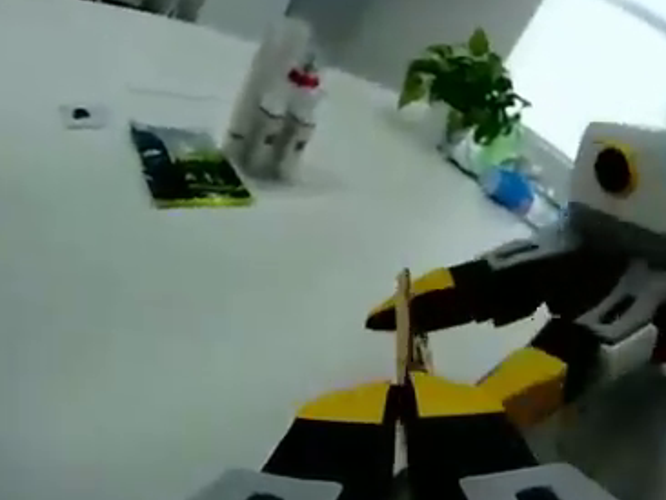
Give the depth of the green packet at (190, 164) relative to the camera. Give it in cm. 40.3 cm
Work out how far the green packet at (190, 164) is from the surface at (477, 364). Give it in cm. 37.4 cm
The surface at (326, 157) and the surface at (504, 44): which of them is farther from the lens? The surface at (504, 44)
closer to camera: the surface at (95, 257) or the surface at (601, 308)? The surface at (601, 308)
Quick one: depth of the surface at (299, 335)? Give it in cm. 30.2 cm
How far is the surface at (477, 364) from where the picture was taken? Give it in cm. 36.7 cm
